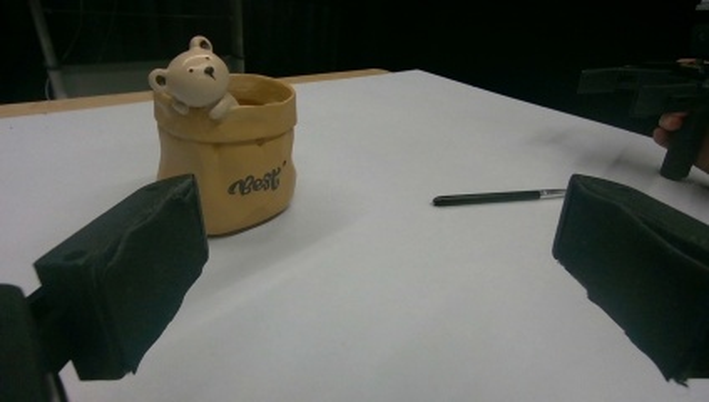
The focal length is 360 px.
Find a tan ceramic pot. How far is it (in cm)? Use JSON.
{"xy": [234, 149], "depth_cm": 19.2}
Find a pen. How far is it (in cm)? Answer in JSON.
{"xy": [527, 195], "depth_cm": 30.6}
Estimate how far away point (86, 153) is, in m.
0.279
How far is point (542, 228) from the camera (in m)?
0.272
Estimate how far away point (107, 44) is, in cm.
145.4
